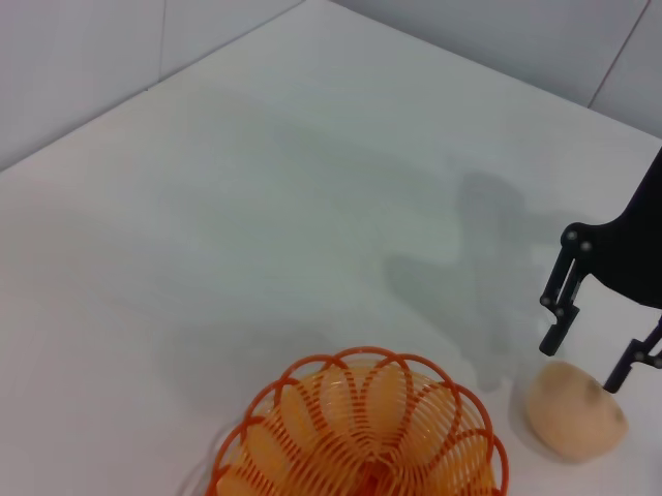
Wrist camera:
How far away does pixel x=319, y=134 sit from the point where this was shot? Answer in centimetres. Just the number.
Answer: 60.1
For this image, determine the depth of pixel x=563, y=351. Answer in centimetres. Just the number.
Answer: 46.5
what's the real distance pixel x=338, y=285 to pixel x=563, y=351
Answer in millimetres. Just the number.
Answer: 172
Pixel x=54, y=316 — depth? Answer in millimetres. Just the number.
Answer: 376
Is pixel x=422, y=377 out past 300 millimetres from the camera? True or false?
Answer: True.
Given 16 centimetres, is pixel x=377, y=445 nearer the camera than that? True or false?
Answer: False.
